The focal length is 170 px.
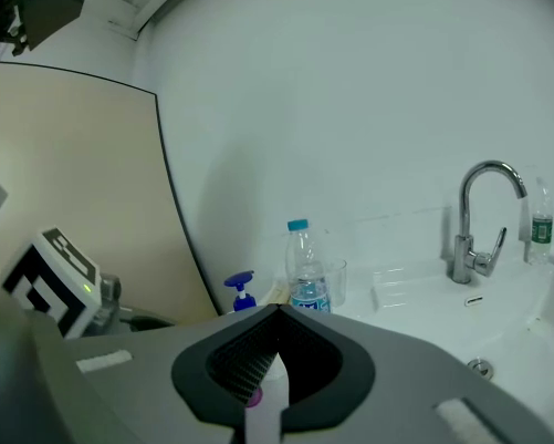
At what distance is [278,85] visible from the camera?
1.397 feet

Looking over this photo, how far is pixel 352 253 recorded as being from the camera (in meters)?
0.41

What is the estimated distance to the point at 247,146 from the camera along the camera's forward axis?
494 millimetres

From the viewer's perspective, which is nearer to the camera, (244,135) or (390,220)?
(390,220)

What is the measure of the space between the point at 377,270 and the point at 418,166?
0.28 meters

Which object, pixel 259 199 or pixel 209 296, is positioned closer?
pixel 259 199

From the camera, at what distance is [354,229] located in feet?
1.33

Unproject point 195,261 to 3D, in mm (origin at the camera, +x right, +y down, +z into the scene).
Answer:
(-344, 165, 655)

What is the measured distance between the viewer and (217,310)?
2.126 feet

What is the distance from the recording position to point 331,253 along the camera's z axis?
436mm

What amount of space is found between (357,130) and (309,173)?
0.17 meters

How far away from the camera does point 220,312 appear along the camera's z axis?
2.125 feet

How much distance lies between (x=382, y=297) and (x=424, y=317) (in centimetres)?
10.3

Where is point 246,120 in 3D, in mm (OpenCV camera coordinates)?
(-100, -323, 483)

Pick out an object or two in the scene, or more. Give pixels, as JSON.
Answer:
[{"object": "faucet", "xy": [463, 260]}]

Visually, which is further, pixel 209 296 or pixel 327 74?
pixel 209 296

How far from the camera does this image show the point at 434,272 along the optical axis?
31.4 centimetres

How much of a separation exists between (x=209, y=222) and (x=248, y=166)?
25.2cm
